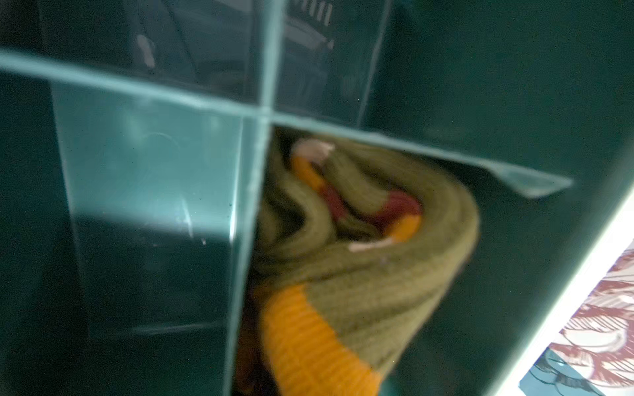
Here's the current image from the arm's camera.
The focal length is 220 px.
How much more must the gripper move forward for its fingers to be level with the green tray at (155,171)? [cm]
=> 2.3 cm.
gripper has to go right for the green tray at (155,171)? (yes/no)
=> No.
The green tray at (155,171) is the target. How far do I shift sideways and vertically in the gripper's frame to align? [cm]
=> 6.3 cm left, then 5.5 cm up.
